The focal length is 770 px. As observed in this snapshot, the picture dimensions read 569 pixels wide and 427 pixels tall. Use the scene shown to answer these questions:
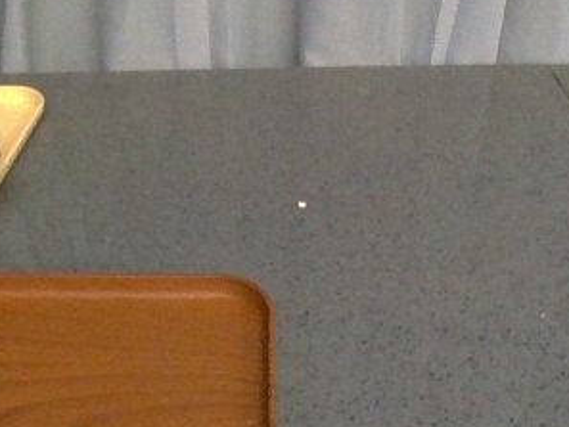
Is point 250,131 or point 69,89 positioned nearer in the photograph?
point 250,131

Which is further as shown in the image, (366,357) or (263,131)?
(263,131)

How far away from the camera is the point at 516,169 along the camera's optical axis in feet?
1.904

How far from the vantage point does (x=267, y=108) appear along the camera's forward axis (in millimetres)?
658

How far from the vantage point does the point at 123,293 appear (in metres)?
0.459

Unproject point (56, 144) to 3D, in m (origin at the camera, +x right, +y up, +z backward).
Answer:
(-0.182, 0.055, -0.600)

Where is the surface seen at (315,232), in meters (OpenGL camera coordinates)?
(0.020, -0.012, -0.513)

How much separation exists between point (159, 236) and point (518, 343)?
23.2 centimetres

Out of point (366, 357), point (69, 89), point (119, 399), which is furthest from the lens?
point (69, 89)

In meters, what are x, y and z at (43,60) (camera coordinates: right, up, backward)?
(-0.229, 0.146, -0.707)

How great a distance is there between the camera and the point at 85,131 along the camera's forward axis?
61.9cm

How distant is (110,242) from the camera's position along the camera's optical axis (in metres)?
0.501

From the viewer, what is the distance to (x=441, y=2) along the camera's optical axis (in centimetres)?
66.3

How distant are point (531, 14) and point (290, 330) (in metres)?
0.406

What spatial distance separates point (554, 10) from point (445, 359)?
0.390 m

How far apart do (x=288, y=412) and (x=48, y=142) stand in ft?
1.070

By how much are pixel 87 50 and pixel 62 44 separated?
0.078 feet

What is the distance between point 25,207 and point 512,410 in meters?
0.343

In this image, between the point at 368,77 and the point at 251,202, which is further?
the point at 368,77

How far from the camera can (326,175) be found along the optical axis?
569mm

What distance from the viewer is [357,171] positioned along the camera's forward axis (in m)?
0.575

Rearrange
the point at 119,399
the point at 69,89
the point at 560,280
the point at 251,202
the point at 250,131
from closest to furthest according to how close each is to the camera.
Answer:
the point at 119,399 → the point at 560,280 → the point at 251,202 → the point at 250,131 → the point at 69,89

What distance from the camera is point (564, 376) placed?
1.369 feet
